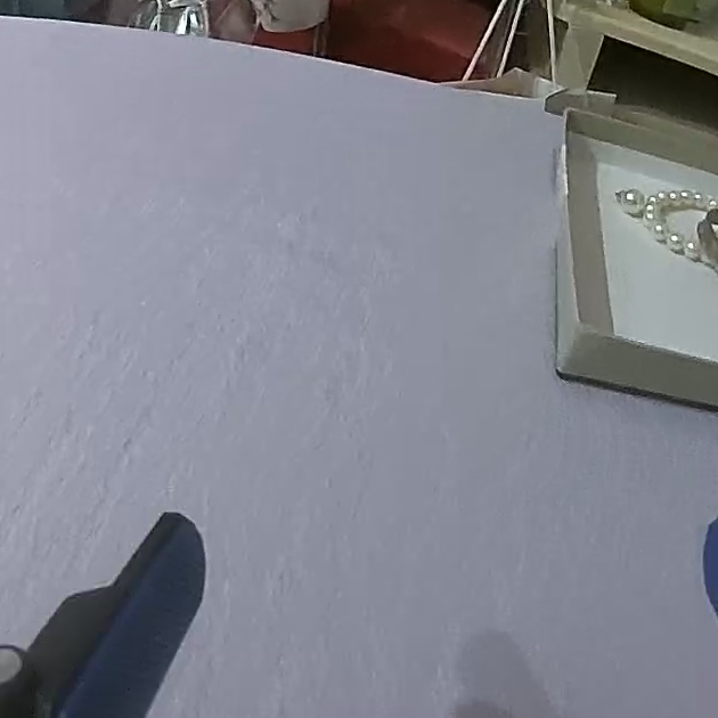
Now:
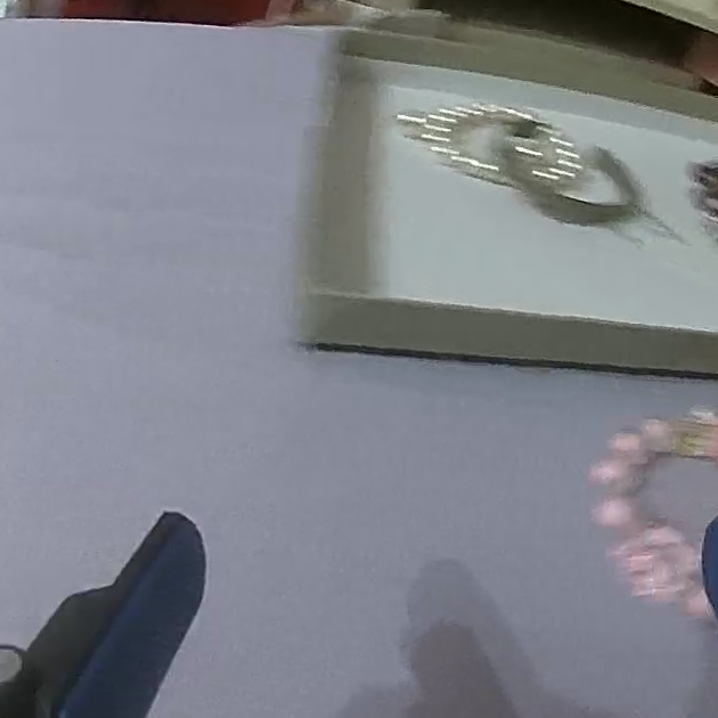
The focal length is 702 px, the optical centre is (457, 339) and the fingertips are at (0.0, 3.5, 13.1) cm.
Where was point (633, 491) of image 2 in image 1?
out of view
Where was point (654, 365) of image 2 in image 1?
out of view
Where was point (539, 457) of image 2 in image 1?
out of view
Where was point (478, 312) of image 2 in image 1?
[703, 363]
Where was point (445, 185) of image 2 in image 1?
[654, 257]
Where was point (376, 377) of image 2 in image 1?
[618, 412]
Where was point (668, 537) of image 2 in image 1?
out of view
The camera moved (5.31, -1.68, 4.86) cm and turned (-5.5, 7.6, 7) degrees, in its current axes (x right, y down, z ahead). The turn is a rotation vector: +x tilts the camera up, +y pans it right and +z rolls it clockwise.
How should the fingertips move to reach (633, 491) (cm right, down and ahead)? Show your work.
In image 1: out of view, so can't triangulate
Depth: about 21.4 cm
Right of the camera: about 5.6 cm
Down from the camera: about 4.8 cm
From the fingertips = (right, down, depth) - fingertips = (5.6, 4.8, 21.4) - (0.0, 3.5, 13.1) = (5.6, 1.3, 8.3) cm
Is that point where the fingertips would close? no
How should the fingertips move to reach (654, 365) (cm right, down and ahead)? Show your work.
In image 1: out of view, so can't triangulate
Depth: about 24.3 cm
Right of the camera: about 7.0 cm
Down from the camera: about 0.9 cm
From the fingertips = (right, down, depth) - fingertips = (7.0, 0.9, 24.3) - (0.0, 3.5, 13.1) = (7.0, -2.6, 11.2) cm
Is that point where the fingertips would close? no
